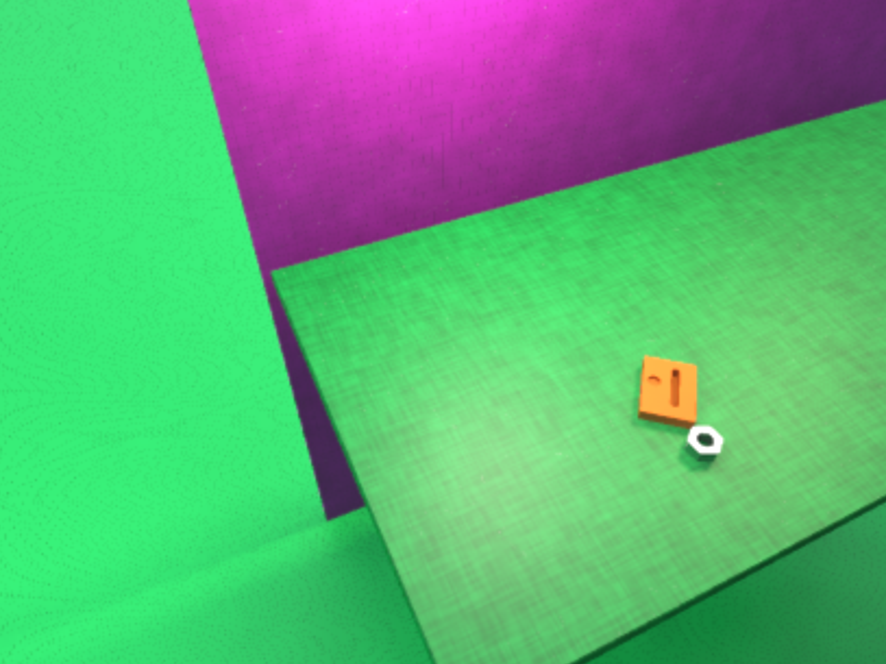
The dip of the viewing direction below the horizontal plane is 48°.
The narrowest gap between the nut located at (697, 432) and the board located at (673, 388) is 1.0 cm.
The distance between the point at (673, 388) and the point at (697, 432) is 8.7 cm.
